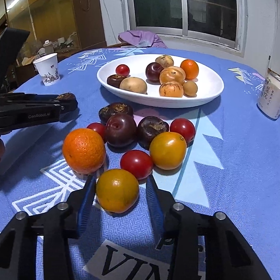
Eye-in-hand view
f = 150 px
(1) Kindly provide the distance between the round yellow-orange fruit located at [117, 190] and the small red tomato located at [136, 164].
Solution: 3.2 centimeters
(2) What's the minimum gripper opening that fits around the large orange located at [84, 150]?
Solution: 4.3 centimeters
(3) quick check: the small red tomato located at [136, 164] or the round yellow-orange fruit located at [117, 190] closer to cam?
Solution: the round yellow-orange fruit
